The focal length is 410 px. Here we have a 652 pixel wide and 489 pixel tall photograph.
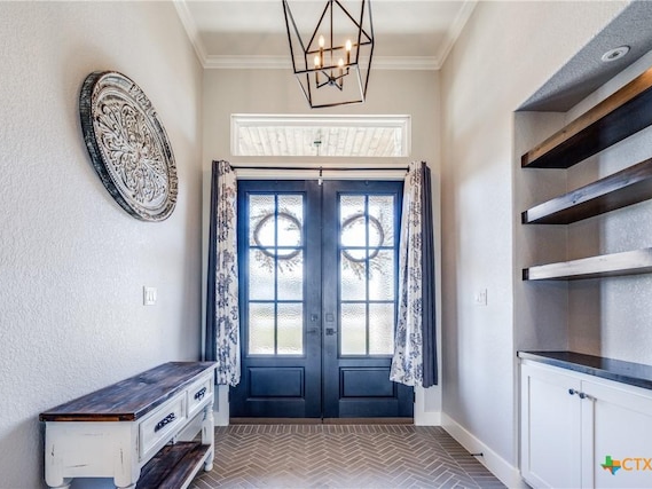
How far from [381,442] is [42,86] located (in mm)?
3371

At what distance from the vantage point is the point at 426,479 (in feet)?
9.35

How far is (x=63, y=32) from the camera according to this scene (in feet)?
6.17

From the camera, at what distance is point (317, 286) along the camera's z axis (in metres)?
4.06

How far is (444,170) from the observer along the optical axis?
4.05 meters

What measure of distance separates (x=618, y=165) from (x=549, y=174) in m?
0.44

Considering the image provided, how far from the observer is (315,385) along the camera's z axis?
13.2 ft

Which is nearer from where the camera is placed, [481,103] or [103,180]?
[103,180]

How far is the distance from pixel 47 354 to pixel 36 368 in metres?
0.08

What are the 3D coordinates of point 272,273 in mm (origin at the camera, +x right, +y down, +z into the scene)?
(-529, 283, 4095)

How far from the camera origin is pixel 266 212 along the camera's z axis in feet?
13.6

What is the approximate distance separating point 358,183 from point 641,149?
2.41m

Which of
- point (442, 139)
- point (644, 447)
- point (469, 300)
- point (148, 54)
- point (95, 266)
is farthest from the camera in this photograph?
point (442, 139)

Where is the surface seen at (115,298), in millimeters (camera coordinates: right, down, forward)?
(-1168, 299, 2319)

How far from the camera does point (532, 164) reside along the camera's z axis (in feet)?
8.55

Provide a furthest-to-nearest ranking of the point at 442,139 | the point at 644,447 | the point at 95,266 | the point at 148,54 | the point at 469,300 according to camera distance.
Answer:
the point at 442,139 → the point at 469,300 → the point at 148,54 → the point at 95,266 → the point at 644,447

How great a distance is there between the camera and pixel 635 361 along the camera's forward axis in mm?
2081

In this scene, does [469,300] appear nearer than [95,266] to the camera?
No

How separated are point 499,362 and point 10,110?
2.97 m

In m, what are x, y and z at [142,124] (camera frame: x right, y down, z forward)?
(-1.11, -0.73, 2.54)

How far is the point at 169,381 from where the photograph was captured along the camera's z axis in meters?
2.35

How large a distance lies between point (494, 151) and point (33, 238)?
277cm

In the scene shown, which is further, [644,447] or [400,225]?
[400,225]
